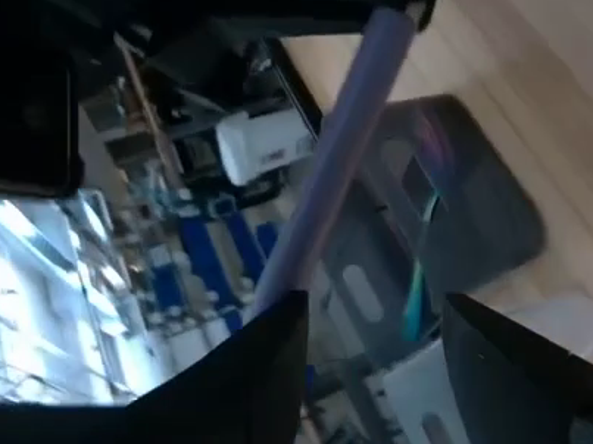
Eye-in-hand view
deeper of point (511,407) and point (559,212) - Point (559,212).
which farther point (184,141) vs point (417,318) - Point (184,141).
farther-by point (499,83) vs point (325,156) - 152 mm.
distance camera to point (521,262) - 257 mm.
